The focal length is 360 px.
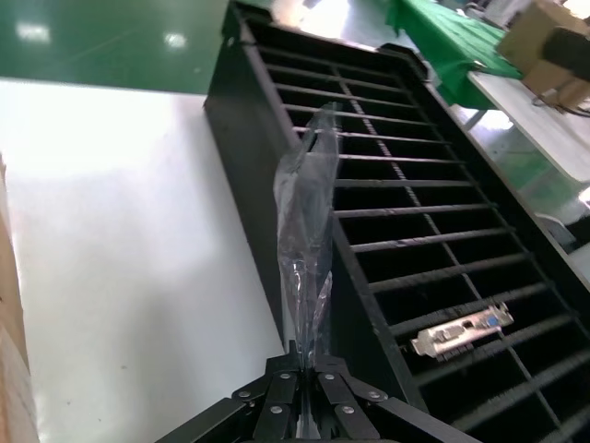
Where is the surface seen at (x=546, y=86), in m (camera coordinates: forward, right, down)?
(1.506, 1.068, -0.562)

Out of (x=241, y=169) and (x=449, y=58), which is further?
(x=449, y=58)

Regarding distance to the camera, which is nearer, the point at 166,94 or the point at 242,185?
the point at 242,185

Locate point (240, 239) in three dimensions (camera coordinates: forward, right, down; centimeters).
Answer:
(43.4, -6.3, 2.3)

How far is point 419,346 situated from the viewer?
310mm

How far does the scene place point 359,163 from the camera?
423 mm

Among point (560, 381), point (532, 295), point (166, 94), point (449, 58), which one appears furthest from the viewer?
point (449, 58)

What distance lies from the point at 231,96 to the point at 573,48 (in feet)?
4.75

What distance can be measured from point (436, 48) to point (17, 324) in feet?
5.35

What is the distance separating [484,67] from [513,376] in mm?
1396

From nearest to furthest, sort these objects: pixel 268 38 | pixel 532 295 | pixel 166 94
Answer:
pixel 532 295
pixel 268 38
pixel 166 94

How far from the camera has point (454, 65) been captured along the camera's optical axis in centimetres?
139.7

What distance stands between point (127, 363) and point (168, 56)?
6.193ft

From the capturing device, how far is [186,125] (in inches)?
20.11

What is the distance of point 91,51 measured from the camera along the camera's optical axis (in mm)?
1636

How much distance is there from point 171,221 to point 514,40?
5.809 ft

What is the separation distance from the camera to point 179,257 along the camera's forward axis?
38.8 centimetres

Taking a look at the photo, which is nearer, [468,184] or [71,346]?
[71,346]

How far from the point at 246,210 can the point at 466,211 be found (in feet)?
0.91

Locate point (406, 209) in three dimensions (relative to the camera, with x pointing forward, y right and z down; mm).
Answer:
(405, 127, -12)

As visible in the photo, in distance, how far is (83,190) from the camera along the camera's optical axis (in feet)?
1.27

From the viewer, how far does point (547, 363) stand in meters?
0.38

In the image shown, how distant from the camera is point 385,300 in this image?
34.0cm
